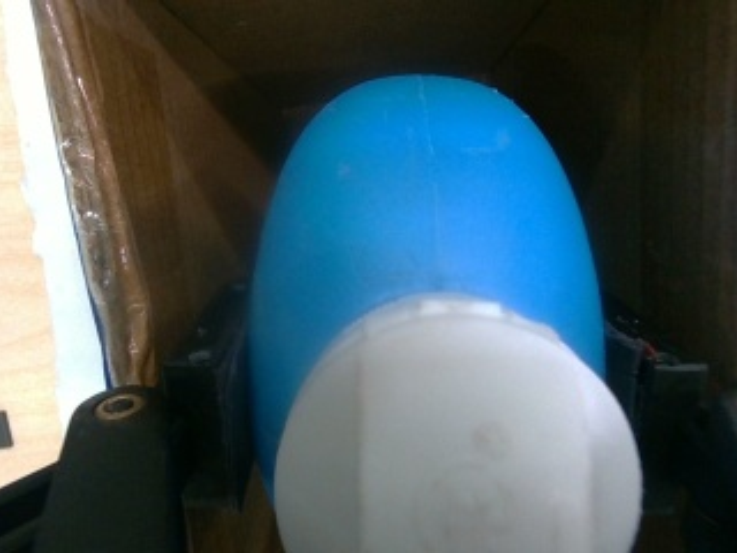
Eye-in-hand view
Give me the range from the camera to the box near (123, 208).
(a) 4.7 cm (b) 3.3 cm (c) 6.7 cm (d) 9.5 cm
(c) 6.7 cm
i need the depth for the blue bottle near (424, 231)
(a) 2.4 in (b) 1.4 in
(a) 2.4 in
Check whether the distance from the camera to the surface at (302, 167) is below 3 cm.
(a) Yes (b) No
(b) No
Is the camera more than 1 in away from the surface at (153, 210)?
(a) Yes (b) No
(a) Yes
